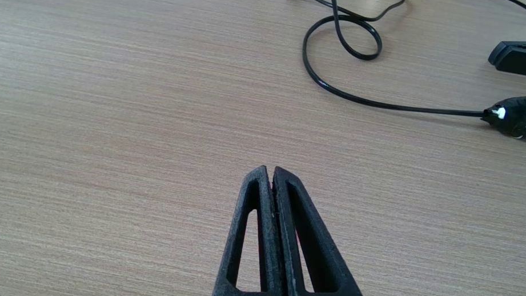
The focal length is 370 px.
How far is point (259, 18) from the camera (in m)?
0.371
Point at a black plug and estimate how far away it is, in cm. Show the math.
Position in the image: (518, 115)
Edges: (515, 97), (524, 138)
Apparent size = √((524 - 515)² + (138 - 97)²) = 42 px
Real size ≈ 3.3 cm
Distance = focal length · real size / apparent size = 370 · 3.3 / 42 = 29.1 cm
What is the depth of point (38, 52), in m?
0.306
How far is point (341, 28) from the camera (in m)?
0.375
